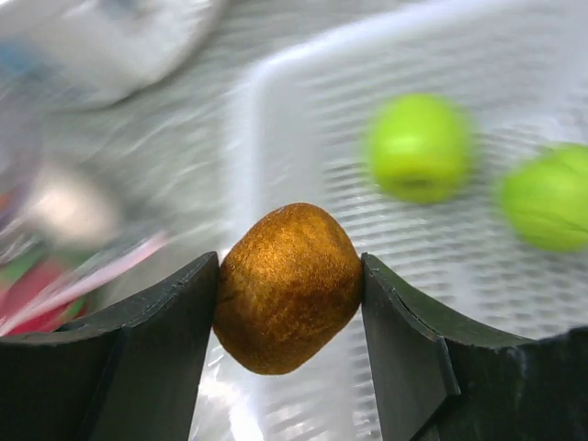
(1) What's the range from the camera to the point at (558,271)?
Solution: 10.1 inches.
(2) What's the range from the camera to the point at (418,339)?
Solution: 3.0 inches.
(3) What's the range from the camera to the point at (252,402)?
Solution: 11.3 inches.
(4) What's the range from the camera to the point at (535,60)?
Solution: 10.4 inches.
(5) What's the range from the camera to the point at (148,246)?
Solution: 13.5 inches.
(6) What's the range from the camera to the point at (425,337)?
Solution: 2.8 inches.
